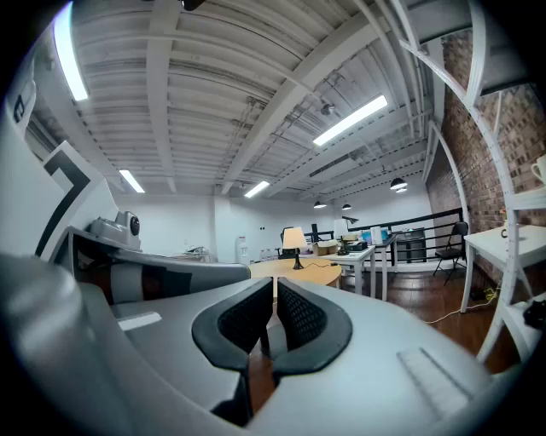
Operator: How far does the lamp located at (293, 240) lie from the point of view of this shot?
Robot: 103 centimetres
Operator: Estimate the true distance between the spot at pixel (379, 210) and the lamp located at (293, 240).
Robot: 541 centimetres
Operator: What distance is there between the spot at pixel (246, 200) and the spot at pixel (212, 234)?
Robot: 180 centimetres
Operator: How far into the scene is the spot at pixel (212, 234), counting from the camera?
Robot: 403 centimetres
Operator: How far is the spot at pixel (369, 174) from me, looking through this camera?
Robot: 434 centimetres
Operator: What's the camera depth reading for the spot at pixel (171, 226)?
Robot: 329 centimetres
